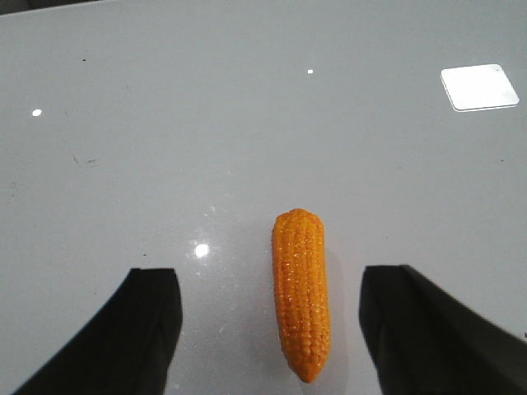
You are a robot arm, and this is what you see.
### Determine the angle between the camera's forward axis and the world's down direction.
About 37°.

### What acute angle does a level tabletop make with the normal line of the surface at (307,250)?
About 76°.

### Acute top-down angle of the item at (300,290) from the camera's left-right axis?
About 88°.

